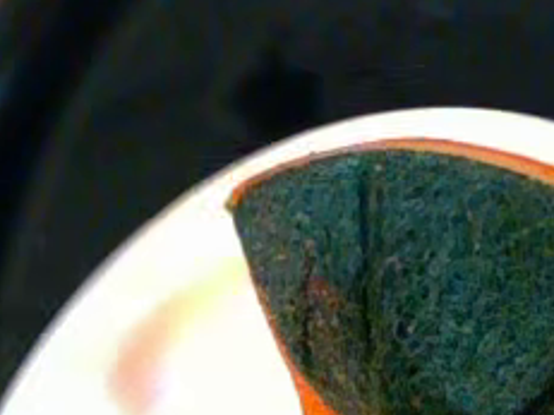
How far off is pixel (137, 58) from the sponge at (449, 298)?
10.9 cm

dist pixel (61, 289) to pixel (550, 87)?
12.1 cm

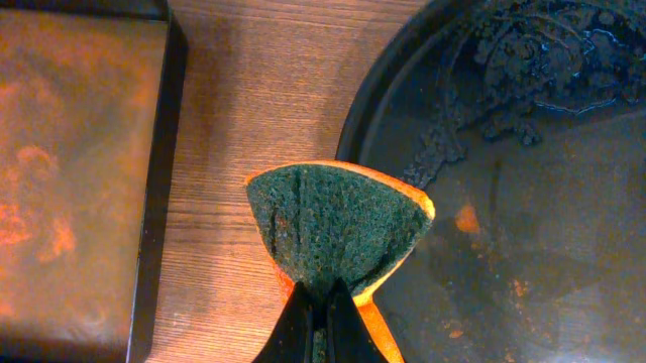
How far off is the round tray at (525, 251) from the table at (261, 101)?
21.6 cm

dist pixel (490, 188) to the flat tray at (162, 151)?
22.7 cm

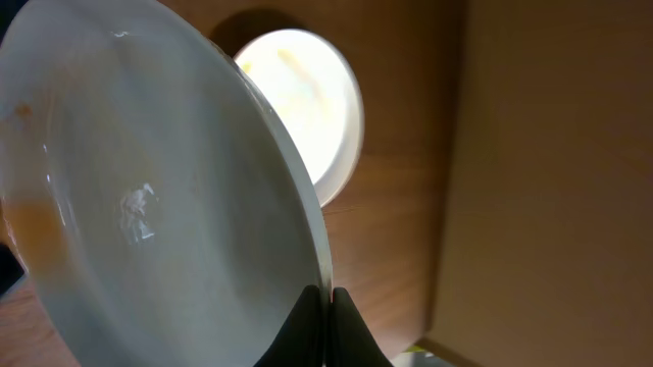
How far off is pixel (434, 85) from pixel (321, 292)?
56.3 cm

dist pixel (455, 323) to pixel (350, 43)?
55.8 cm

